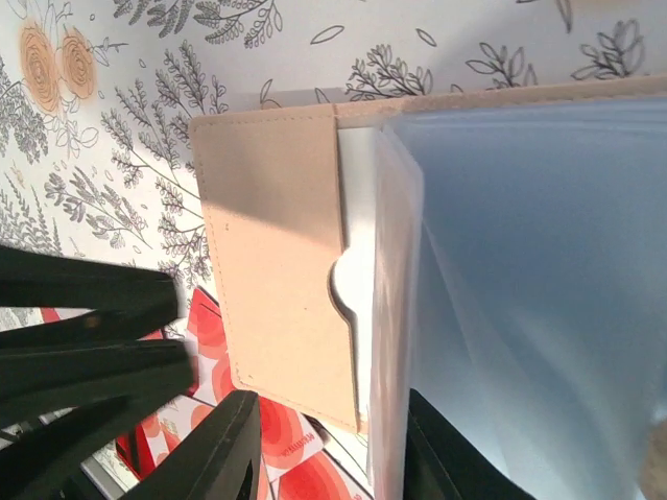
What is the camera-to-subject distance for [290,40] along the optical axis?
12.3 cm

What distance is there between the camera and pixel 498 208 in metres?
0.113

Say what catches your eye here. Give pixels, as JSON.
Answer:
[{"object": "clear sleeve", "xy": [544, 260]}]

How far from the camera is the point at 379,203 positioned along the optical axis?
121 millimetres

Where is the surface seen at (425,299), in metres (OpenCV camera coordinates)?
(0.025, 0.013, 0.122)

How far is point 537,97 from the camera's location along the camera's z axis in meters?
0.091

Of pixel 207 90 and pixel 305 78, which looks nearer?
pixel 305 78

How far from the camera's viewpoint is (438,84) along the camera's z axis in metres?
0.103

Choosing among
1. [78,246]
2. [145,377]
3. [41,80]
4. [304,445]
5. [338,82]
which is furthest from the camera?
[78,246]

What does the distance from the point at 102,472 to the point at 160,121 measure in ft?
1.114

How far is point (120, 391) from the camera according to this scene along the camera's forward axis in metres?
0.095

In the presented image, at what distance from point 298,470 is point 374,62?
159mm

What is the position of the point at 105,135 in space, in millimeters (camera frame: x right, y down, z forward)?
(-103, -52, 198)

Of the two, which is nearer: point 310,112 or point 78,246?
point 310,112

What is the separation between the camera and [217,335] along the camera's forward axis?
189mm

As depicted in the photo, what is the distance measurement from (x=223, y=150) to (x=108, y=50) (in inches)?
3.24

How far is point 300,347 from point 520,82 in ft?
0.329

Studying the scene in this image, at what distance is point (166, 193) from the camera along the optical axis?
0.601 ft
